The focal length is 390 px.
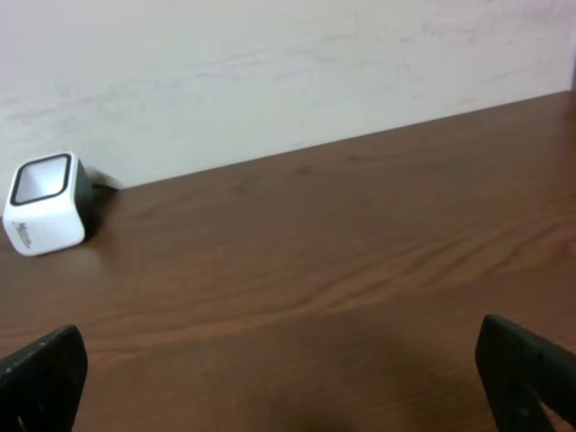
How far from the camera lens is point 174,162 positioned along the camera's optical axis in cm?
59.0

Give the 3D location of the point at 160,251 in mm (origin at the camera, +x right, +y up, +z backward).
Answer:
(-144, -40, -433)

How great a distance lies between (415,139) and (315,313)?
345mm

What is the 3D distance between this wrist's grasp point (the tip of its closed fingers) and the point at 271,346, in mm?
214

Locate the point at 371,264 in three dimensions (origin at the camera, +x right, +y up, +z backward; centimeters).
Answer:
(7.5, -4.4, -35.5)

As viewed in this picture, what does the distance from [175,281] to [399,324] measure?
214 millimetres

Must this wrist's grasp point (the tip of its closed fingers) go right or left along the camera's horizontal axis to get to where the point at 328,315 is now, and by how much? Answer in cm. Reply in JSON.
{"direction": "right", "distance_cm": 3.6}

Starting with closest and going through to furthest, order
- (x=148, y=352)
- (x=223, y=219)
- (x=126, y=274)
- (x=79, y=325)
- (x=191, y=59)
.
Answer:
(x=148, y=352), (x=79, y=325), (x=126, y=274), (x=223, y=219), (x=191, y=59)

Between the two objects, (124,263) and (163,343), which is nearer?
(163,343)

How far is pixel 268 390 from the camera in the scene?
0.267m

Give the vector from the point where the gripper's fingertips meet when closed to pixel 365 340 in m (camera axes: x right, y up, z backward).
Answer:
(0.060, -0.057, -0.194)

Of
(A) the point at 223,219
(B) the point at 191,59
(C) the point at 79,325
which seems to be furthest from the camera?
(B) the point at 191,59

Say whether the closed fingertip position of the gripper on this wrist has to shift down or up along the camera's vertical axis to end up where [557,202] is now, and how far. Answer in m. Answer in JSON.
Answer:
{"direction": "up", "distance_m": 0.048}

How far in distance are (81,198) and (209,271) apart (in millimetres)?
233

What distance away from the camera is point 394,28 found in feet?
1.773

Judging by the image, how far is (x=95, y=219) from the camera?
52.7cm

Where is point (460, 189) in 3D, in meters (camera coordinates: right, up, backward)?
(0.189, 0.030, -0.435)

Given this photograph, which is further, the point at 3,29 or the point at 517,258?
the point at 3,29

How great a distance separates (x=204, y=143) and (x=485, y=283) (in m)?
0.422

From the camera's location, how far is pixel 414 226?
0.392 m

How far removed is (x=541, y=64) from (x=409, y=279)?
1.558 feet

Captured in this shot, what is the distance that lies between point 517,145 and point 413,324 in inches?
12.87

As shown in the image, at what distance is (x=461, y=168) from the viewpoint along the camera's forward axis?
47.3 cm

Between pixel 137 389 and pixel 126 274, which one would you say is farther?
pixel 126 274

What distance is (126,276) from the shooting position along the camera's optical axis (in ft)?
1.326

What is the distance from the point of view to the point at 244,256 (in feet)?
1.311

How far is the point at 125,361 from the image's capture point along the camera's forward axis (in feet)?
1.010
